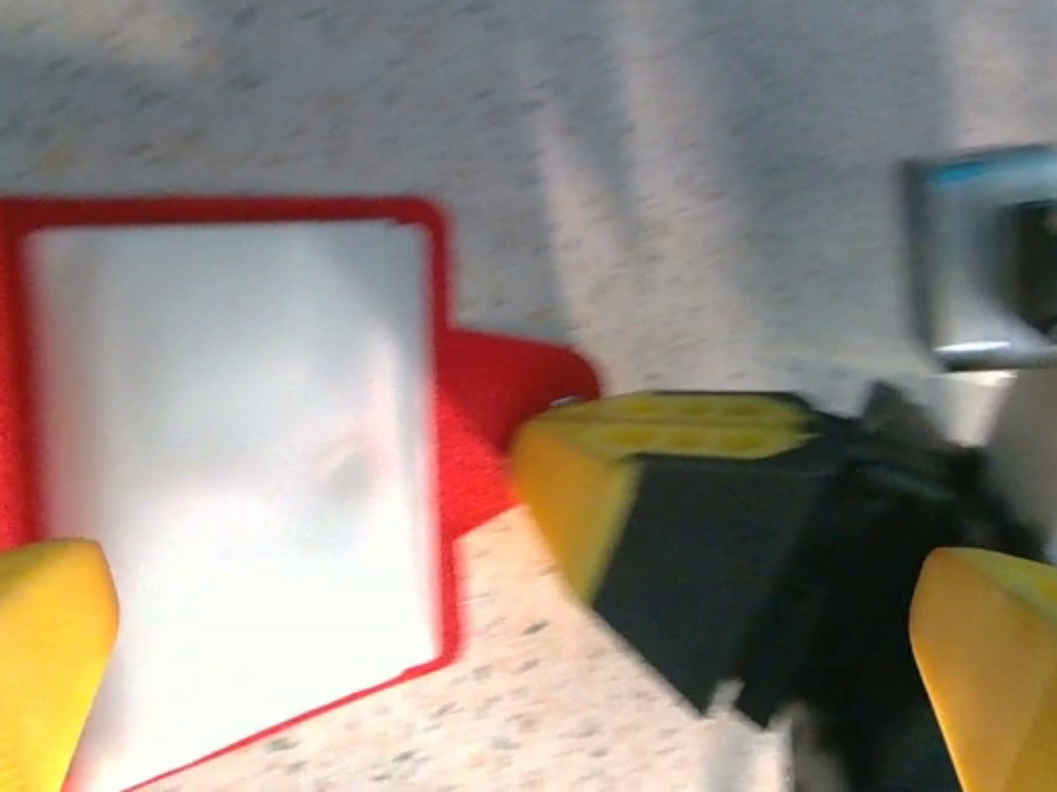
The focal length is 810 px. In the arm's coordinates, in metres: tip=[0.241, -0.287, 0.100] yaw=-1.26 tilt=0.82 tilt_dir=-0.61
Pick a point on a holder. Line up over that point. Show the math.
Holder: at (231, 461)
Going straight down, the gripper lands at: (239, 466)
Gap right in the picture ≈ -0.002 m
Gap up in the picture ≈ 0.002 m
Picture right, in the arm's axes = (cos(yaw), sin(yaw)) = (cos(-1.26), sin(-1.26)) = (0.306, -0.952)
Picture up, in the arm's axes = (-sin(yaw), cos(yaw)) = (0.952, 0.306)
Move = gap right * picture right + gap up * picture up = -0.002 * (0.306, -0.952) + 0.002 * (0.952, 0.306) = (0.001, 0.003) m
Goal = tip + move = (0.241, -0.287) + (0.001, 0.003) = (0.242, -0.284) m
Distance to move = sqrt(0.001^2 + 0.003^2) = 0.003 m
Lined up already (within 0.02 m)? 0.003 < 0.02, so yes
